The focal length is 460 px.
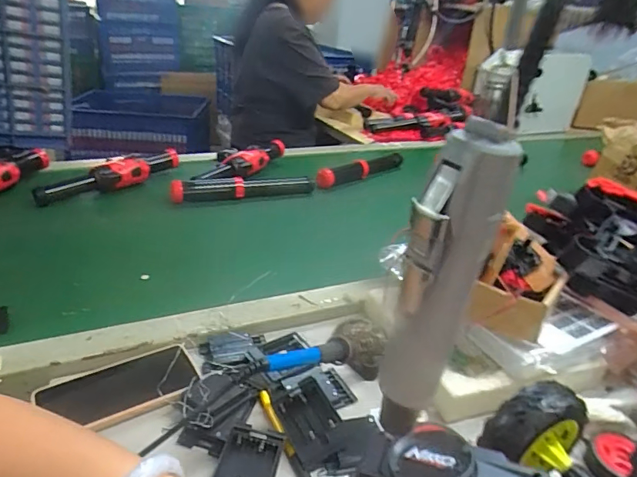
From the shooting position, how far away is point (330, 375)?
53.8 cm

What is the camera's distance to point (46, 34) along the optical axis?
3.570 feet

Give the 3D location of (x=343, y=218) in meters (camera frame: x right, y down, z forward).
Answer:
(0.055, -0.045, 1.058)

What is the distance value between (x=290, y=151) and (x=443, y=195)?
1.087 m

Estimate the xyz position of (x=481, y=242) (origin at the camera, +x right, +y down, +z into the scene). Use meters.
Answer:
(0.076, 0.002, 0.218)

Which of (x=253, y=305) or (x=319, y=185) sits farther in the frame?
(x=319, y=185)

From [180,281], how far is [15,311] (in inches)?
8.29

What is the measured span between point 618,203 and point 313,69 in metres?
1.069

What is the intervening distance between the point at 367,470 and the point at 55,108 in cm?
119.9

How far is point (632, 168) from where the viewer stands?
0.887m

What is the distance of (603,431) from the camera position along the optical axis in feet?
1.592

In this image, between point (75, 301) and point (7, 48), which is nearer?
point (75, 301)

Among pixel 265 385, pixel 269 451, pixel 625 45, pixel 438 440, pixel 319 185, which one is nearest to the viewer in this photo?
pixel 438 440

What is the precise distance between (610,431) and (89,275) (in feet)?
2.209

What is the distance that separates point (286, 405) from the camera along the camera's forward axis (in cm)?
47.1

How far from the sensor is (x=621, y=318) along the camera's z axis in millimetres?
560

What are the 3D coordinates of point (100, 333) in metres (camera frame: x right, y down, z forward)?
(-0.262, 0.114, 0.536)

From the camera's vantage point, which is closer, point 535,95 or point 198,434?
point 198,434

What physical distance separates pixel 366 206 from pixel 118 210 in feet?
1.799

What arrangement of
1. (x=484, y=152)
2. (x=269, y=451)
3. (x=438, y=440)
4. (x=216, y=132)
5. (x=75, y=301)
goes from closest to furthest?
(x=484, y=152) < (x=438, y=440) < (x=269, y=451) < (x=75, y=301) < (x=216, y=132)

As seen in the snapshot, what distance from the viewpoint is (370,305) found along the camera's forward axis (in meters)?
0.636

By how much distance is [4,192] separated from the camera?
2.809 ft

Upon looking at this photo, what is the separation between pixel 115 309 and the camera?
1.995 ft
